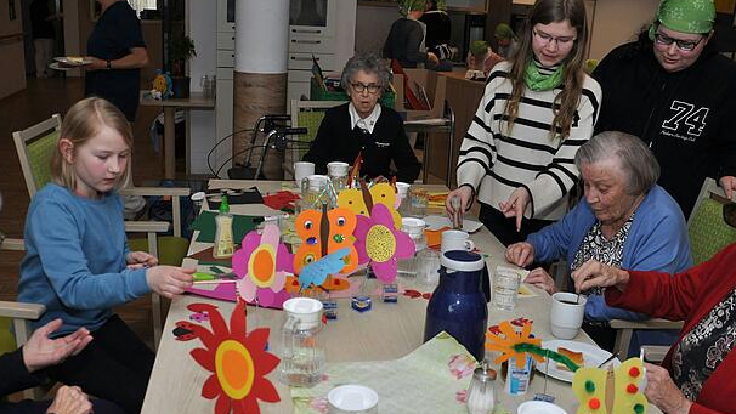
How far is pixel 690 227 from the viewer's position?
260 centimetres

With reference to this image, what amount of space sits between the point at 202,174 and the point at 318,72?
2.11m

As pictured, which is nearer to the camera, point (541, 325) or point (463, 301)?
point (463, 301)

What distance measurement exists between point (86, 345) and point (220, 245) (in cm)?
51

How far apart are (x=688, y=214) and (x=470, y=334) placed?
5.67 feet

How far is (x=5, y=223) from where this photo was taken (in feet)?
15.3

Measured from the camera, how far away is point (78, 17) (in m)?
12.3

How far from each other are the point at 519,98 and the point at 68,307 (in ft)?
5.65

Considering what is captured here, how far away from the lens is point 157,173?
6.45m

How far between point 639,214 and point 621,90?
86cm

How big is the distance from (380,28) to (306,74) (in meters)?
3.60

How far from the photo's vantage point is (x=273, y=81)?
498 centimetres

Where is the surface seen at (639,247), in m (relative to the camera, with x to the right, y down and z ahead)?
(0.83, 0.12, 2.17)

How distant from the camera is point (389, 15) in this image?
31.7ft

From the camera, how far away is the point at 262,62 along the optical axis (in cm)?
493

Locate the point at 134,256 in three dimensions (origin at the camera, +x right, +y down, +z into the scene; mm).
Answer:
(-763, 163, 2303)

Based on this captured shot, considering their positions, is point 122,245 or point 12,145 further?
point 12,145

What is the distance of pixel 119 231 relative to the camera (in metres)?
2.22

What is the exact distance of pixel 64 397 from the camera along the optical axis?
58.8 inches

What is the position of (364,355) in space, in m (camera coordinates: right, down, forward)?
(-0.01, 0.34, 1.64)

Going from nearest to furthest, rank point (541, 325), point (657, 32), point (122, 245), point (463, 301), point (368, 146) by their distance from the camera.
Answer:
point (463, 301)
point (541, 325)
point (122, 245)
point (657, 32)
point (368, 146)

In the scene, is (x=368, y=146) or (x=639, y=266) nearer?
(x=639, y=266)

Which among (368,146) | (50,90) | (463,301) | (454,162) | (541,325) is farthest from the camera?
(50,90)
